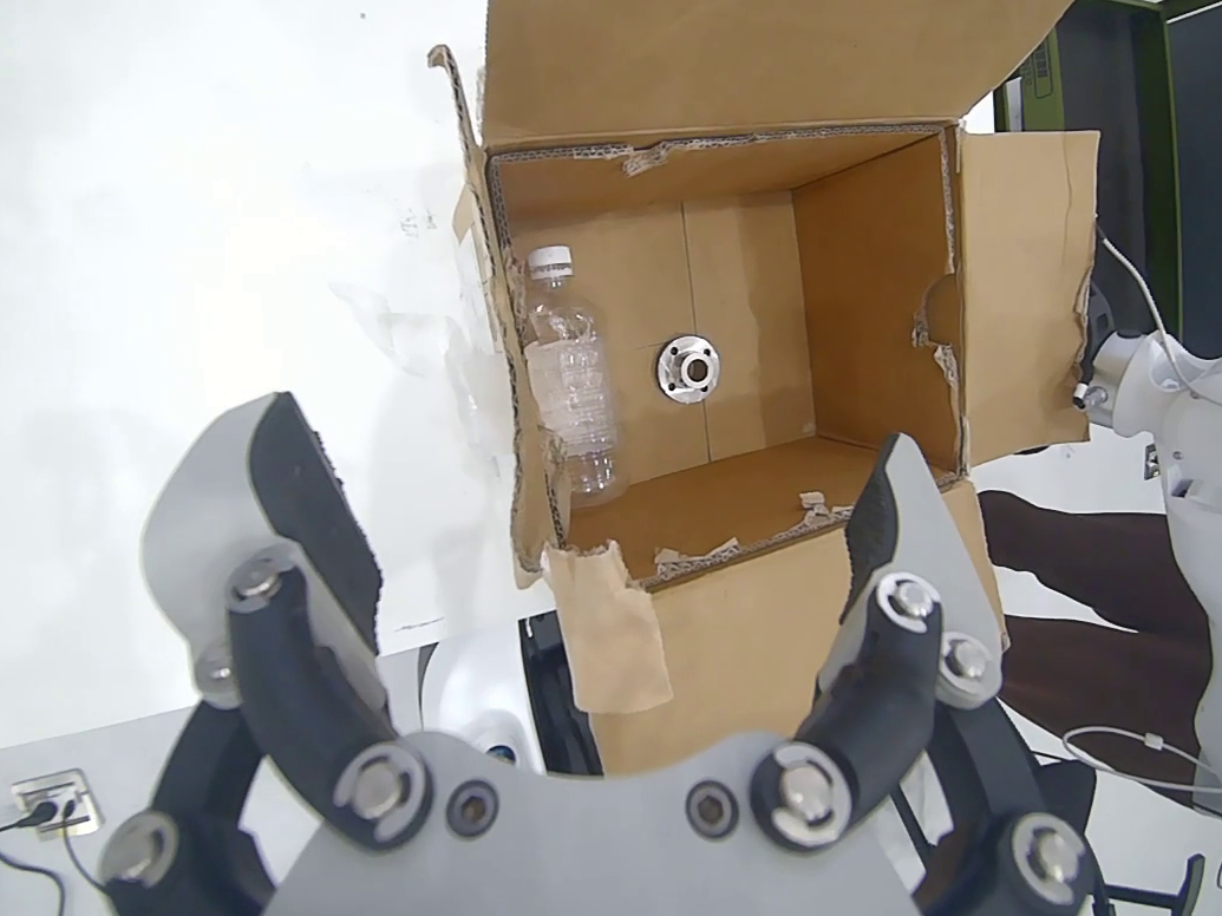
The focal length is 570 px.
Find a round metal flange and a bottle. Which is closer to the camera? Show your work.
Round metal flange: at (691, 360), depth ≈ 46.6 cm
Bottle: at (564, 355), depth ≈ 39.4 cm
Compare the depths: 39.4 < 46.6
Answer: bottle
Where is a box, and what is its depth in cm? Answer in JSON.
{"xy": [738, 66], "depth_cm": 25.1}
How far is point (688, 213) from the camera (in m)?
0.46
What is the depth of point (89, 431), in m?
0.35
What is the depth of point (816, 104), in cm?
29.3
